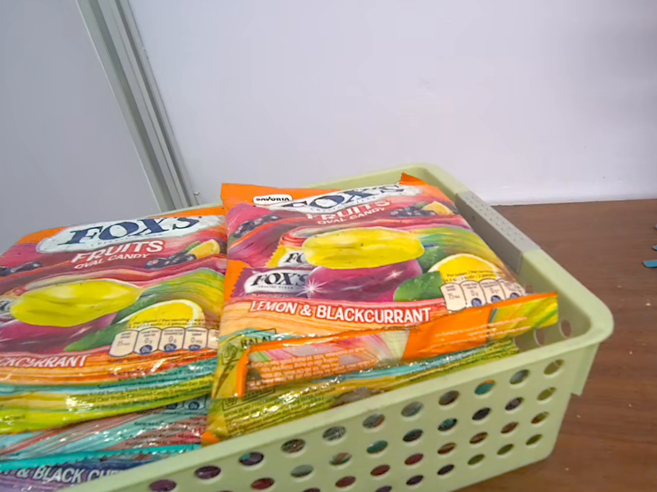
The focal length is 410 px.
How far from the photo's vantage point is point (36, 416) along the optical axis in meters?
0.156

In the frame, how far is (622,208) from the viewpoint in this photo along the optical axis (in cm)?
36.5

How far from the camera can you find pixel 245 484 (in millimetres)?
144

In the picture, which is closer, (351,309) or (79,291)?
(351,309)

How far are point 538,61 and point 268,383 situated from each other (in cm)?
40.1

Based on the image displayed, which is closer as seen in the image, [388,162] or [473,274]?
[473,274]

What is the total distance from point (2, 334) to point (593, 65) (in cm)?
48.5

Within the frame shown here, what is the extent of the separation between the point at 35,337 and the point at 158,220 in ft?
0.342

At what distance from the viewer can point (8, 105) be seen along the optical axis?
0.449m

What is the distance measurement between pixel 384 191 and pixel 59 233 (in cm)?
19.9

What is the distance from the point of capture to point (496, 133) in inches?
17.27

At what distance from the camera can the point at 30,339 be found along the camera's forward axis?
0.180 meters

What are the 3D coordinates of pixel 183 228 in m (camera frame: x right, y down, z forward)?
(-0.084, -0.008, 0.259)

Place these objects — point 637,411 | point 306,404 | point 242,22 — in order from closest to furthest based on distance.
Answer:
1. point 306,404
2. point 637,411
3. point 242,22

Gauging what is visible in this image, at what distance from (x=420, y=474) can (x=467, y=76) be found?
37.1 cm

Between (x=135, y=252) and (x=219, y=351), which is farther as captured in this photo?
(x=135, y=252)

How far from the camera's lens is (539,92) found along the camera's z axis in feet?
1.354

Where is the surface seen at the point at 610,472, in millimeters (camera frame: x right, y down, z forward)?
(137, 103, 176)

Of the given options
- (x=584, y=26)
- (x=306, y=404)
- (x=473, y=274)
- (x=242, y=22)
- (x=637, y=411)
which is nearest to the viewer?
(x=306, y=404)

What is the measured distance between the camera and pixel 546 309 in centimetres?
16.0

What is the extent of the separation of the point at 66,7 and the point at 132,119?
9.8 cm

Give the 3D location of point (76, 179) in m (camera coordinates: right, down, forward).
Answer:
(-0.262, -0.062, 0.479)

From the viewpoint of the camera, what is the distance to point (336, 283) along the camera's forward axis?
0.600 feet
